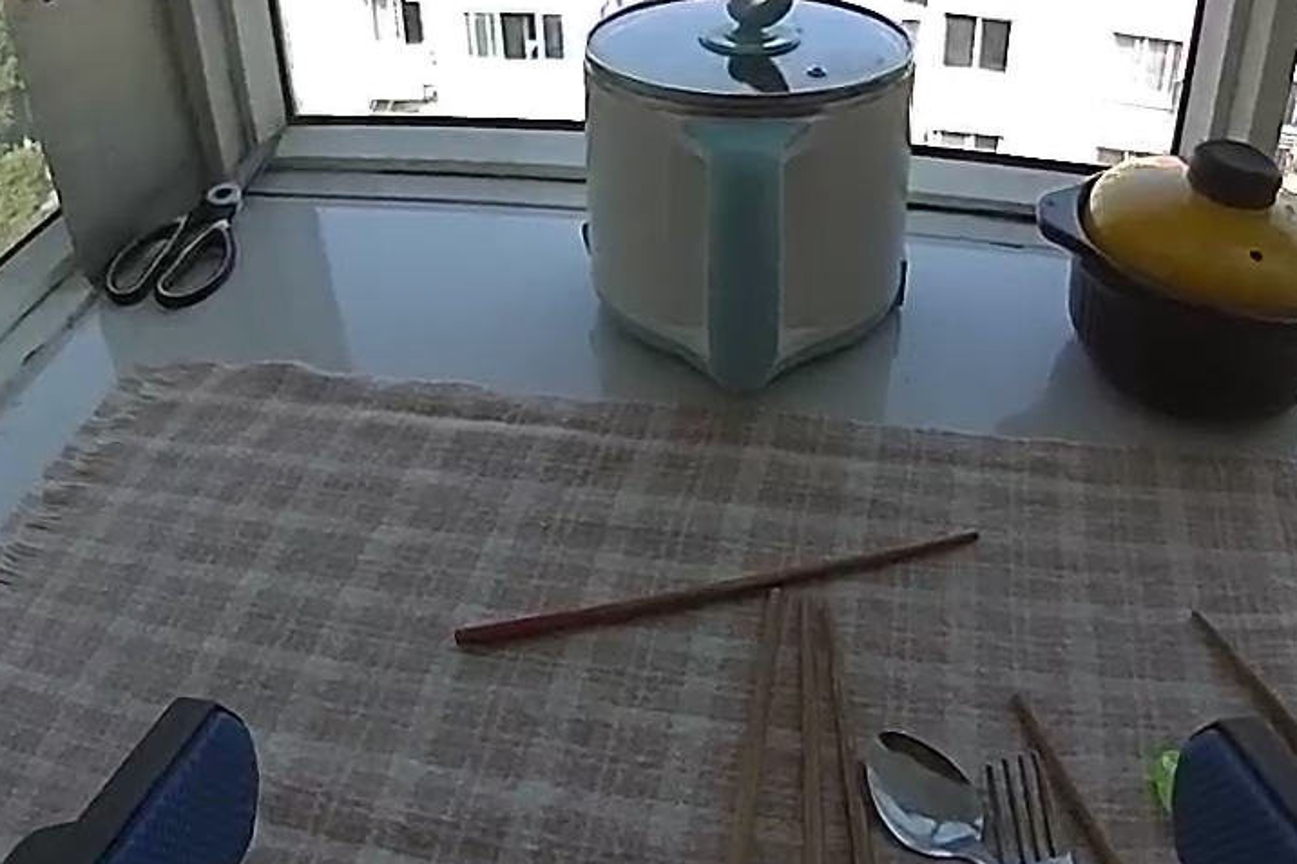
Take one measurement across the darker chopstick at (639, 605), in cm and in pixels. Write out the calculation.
True size ~ 22.9 cm
Opposite edges: (455, 641), (975, 542)
Size in the image = sqrt((975 - 455)**2 + (641 - 542)**2) = 529 px
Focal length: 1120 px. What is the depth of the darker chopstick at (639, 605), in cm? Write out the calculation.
Depth = focal length * true size / size in the image = 1120 * 22.9 / 529 = 48.5 cm
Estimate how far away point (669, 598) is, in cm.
45.6
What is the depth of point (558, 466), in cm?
52.8
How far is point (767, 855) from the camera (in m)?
0.36
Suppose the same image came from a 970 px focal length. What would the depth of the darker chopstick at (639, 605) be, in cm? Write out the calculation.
Depth = focal length * true size / size in the image = 970 * 22.9 / 529 = 42.0 cm
